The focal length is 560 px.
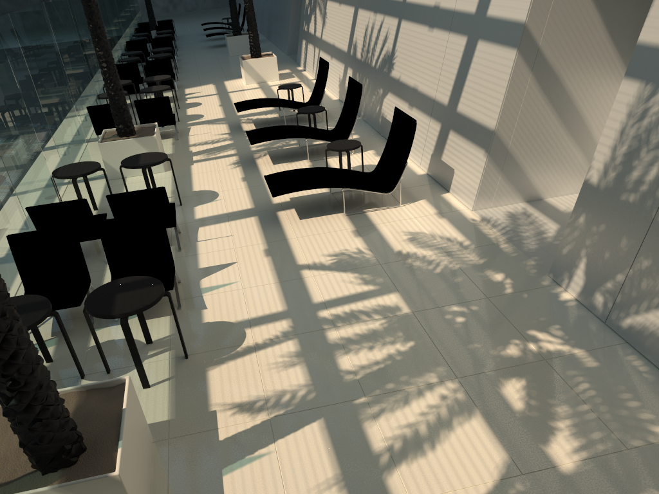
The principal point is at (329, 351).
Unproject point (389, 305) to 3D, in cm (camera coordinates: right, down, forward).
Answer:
(63, -48, 588)

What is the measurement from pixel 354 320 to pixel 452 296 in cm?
109

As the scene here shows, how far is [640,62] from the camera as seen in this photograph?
16.0ft

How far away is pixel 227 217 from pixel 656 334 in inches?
228

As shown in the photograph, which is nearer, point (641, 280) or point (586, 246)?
point (641, 280)

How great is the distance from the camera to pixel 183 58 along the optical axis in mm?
21860

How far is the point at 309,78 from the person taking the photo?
649 inches

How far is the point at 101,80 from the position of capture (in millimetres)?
14279

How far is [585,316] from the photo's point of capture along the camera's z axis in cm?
544

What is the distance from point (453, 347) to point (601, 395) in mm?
1310

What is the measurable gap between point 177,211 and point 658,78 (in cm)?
637

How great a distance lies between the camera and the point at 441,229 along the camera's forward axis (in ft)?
24.0

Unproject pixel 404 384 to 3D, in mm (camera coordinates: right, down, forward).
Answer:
(645, 284, 4828)

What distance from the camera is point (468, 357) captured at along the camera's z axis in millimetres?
5066

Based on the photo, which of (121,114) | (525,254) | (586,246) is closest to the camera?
(586,246)

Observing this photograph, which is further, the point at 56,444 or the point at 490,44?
the point at 490,44

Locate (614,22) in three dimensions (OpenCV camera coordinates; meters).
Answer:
(3.41, -3.93, 6.70)

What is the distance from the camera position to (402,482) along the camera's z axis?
3965 millimetres

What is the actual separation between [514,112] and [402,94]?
350cm

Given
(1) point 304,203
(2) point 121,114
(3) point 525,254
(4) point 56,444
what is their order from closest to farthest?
1. (4) point 56,444
2. (3) point 525,254
3. (1) point 304,203
4. (2) point 121,114

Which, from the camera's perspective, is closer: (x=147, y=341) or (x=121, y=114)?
(x=147, y=341)

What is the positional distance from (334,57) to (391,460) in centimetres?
1305

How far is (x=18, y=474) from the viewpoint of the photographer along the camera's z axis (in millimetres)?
3476
